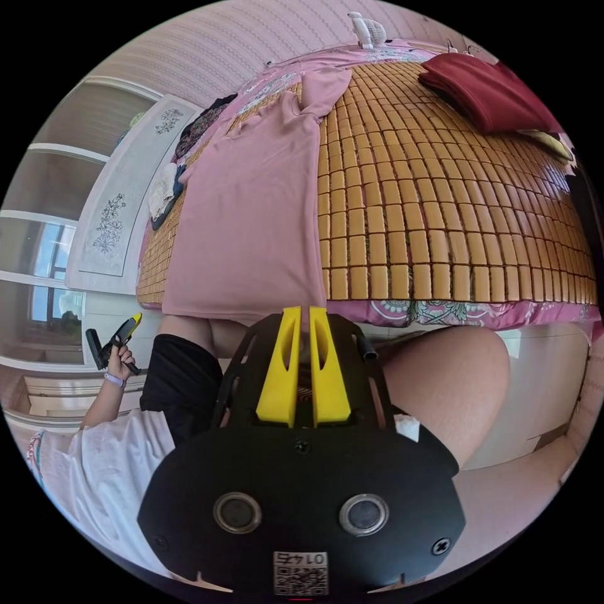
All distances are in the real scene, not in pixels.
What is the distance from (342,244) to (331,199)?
6.9 cm

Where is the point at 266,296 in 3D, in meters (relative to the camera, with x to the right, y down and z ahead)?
(-0.050, -0.015, 0.237)

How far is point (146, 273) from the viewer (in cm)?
60.8

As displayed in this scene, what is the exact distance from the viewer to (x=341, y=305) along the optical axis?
0.206m

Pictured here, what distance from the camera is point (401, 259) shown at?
0.162 meters

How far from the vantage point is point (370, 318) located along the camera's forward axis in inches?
8.00

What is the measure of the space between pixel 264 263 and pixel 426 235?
20.5 cm

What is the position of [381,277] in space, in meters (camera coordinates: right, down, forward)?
(0.082, -0.032, 0.173)

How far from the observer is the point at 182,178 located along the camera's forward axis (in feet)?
1.426

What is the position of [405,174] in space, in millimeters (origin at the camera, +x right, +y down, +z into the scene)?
(125, -162, 157)

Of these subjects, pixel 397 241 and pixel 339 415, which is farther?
pixel 397 241

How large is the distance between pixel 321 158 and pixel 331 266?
184mm

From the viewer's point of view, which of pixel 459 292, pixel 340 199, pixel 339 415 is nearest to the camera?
pixel 339 415

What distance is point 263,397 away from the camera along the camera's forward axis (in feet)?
0.209

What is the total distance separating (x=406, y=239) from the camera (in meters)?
0.160

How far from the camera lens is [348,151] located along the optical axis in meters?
0.194

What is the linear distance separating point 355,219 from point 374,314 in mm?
114

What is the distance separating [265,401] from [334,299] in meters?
0.153

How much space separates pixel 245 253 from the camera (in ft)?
0.852

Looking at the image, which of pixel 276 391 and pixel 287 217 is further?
pixel 287 217

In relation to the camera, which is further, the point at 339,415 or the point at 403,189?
the point at 403,189

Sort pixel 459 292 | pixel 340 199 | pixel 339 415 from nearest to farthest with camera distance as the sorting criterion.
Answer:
1. pixel 339 415
2. pixel 459 292
3. pixel 340 199
